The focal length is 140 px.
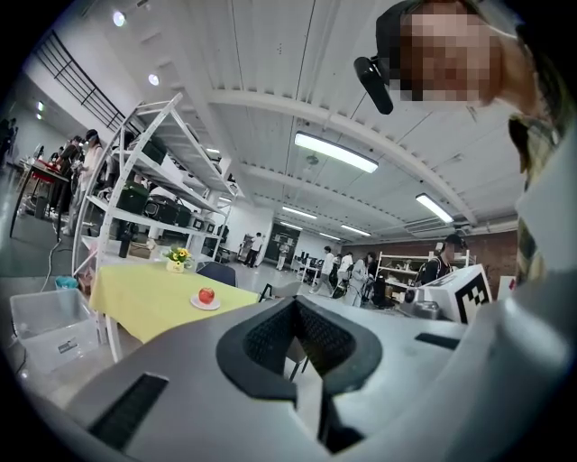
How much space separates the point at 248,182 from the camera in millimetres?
4245

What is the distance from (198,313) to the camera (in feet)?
1.58

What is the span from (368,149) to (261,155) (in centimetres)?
212.4

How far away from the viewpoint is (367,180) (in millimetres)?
2484

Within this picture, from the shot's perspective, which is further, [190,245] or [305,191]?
[305,191]

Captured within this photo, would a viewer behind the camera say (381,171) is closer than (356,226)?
Yes

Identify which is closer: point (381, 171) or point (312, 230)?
point (381, 171)

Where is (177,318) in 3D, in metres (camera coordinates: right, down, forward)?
(-0.444, 0.346, 0.385)

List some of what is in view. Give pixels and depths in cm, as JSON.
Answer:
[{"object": "apple", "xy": [206, 296], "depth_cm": 55.9}]

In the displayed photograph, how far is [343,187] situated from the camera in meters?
3.02

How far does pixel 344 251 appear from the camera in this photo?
523.3 centimetres

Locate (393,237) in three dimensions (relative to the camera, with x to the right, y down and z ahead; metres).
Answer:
(3.606, 0.277, 4.098)

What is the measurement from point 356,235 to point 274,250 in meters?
3.28

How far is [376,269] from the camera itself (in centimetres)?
417.8

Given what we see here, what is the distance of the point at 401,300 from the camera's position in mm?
2813

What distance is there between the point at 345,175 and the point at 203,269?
2.85 metres

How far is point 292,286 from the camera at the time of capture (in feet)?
5.70

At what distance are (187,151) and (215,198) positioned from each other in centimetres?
144.2
